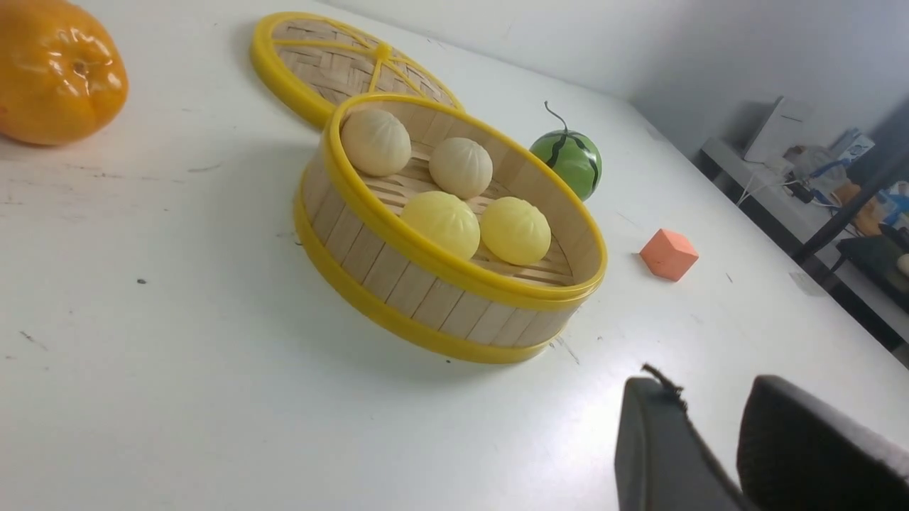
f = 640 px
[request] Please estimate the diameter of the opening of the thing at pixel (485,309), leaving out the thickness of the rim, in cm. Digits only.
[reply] 20.4
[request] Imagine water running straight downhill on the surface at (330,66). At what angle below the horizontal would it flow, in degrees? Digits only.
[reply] 15
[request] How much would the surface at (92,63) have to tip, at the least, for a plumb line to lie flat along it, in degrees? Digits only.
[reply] 35
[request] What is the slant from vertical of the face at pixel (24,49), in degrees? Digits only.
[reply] 40
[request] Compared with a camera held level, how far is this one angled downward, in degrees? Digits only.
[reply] 31
